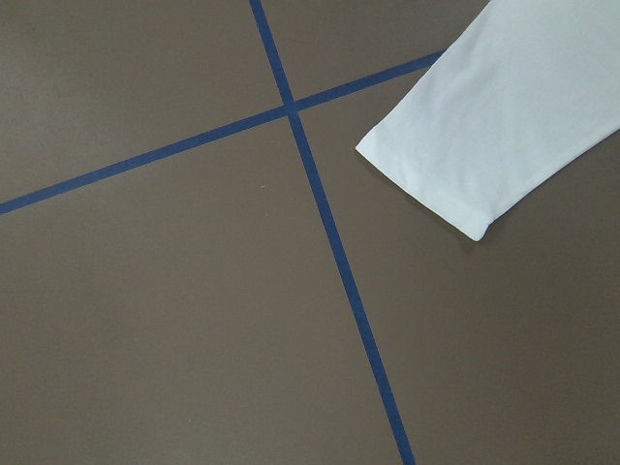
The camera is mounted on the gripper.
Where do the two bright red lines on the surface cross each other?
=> The lines are dark blue, not red, and they cross in the upper middle of the view.
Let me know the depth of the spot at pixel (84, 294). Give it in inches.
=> 15.8
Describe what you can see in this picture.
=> A piece of plain white fabric lies at the upper right on a brown surface marked with two crossing dark blue lines.
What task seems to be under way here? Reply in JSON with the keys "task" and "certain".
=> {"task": "possibly handling or folding a piece of fabric", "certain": false}
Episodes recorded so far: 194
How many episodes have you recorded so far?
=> I have recorded 194 episodes so far.
